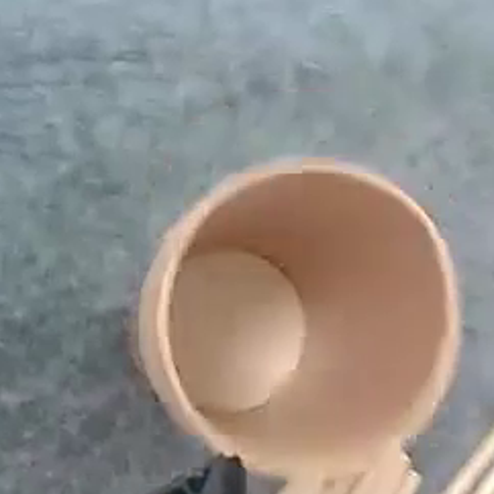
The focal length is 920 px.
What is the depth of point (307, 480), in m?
0.32
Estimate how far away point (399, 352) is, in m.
0.25
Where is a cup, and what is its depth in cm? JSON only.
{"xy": [299, 315], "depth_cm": 30.8}
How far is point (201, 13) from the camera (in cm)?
32.2
